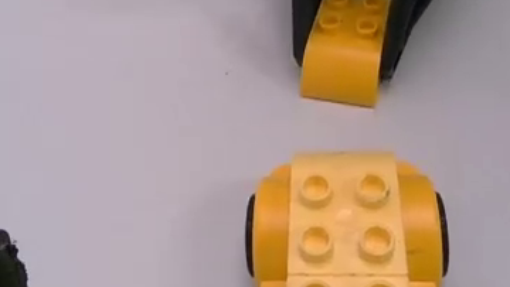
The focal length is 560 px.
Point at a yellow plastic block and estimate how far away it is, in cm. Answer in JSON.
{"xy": [343, 54], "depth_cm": 22.8}
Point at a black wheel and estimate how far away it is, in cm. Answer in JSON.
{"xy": [444, 221], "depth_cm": 17.0}
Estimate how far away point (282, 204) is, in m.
0.165
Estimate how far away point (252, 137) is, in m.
0.228
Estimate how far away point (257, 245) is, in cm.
16.3
